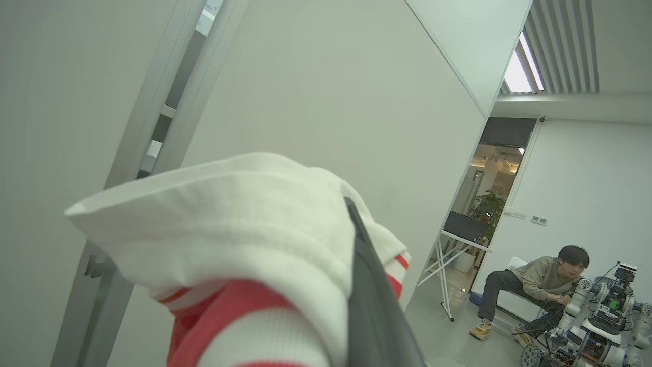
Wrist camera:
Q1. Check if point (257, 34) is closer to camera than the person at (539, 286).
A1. Yes

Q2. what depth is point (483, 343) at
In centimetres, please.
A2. I'd say 171.1 centimetres.

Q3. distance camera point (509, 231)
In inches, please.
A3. Its depth is about 121.7 inches.

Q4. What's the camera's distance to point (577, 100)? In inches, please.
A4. Roughly 101.0 inches from the viewpoint.

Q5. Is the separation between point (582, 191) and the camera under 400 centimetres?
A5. Yes

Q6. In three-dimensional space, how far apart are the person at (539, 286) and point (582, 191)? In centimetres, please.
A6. It's about 166.5 centimetres.

